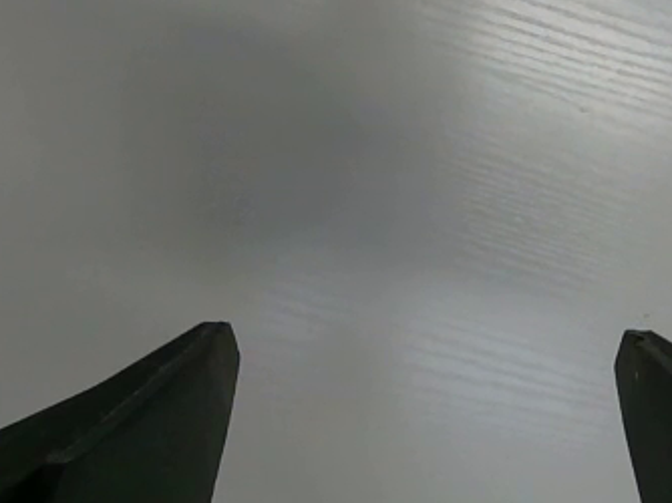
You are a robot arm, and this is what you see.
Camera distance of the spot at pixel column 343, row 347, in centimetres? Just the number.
28.6
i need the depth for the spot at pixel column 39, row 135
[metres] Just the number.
0.265
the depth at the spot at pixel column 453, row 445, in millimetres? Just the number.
299
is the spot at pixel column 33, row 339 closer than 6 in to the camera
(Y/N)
N
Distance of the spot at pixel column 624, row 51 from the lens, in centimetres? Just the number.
24.7
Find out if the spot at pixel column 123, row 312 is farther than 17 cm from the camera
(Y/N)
Y
